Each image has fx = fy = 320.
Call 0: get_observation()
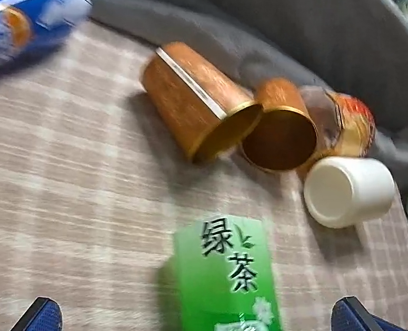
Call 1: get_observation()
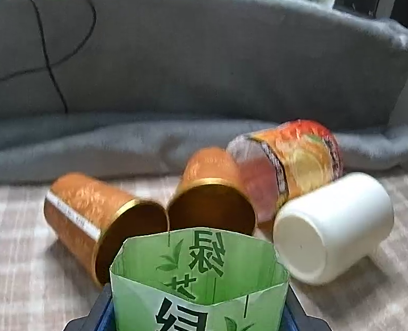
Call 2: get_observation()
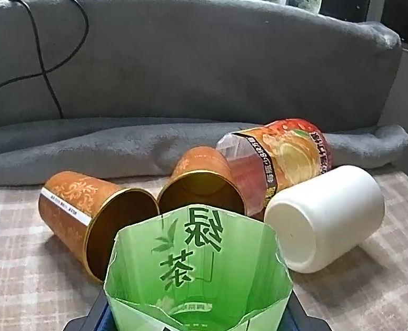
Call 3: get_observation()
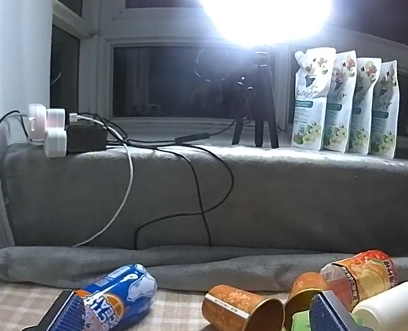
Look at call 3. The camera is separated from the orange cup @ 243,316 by 31.5 cm.
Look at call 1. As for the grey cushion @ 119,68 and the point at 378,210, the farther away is the grey cushion @ 119,68.
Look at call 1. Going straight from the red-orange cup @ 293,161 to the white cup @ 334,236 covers 8.0 cm.
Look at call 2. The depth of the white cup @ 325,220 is 22.5 cm.
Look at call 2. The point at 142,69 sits 34.6 cm from the camera.
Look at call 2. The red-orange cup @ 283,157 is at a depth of 28.4 cm.
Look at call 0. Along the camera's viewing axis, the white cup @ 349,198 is 28.3 cm out.
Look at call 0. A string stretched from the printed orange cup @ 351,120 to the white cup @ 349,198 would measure 9.4 cm.
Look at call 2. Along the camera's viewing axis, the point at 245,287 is 12.8 cm out.
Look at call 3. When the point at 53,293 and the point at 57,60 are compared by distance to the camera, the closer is the point at 53,293.
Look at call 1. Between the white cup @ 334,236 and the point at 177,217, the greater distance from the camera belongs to the point at 177,217.
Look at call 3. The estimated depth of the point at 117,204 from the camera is 48.8 cm.
